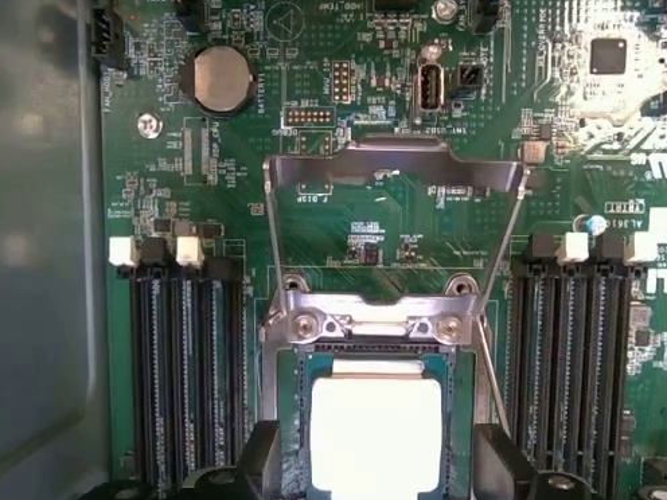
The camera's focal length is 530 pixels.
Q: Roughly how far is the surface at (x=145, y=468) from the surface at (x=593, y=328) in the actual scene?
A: 6.1 inches
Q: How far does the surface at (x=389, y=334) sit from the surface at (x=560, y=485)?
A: 3.0 inches
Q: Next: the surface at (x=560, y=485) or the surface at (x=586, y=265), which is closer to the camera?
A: The surface at (x=560, y=485)
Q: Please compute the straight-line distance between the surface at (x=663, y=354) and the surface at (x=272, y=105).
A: 6.0 inches
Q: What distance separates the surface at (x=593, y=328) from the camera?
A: 6.6 inches
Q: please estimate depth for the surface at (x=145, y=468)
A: 6.9 inches
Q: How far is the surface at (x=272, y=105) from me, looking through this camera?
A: 6.8 inches
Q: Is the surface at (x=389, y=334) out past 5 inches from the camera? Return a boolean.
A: True
